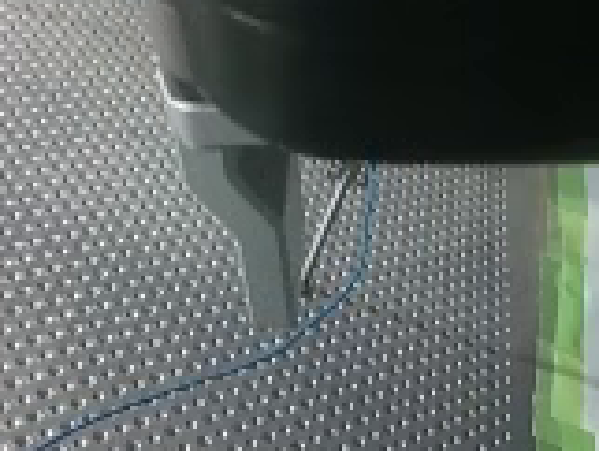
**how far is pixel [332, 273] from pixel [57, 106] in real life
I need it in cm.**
26.4 cm

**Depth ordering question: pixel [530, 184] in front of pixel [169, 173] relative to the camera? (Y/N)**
N

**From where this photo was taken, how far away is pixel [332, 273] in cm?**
89.0 cm

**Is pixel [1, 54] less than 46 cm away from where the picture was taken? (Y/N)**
N

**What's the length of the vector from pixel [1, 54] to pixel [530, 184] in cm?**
49.8 cm

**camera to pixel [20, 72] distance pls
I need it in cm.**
96.4 cm

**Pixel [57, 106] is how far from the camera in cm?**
94.4 cm

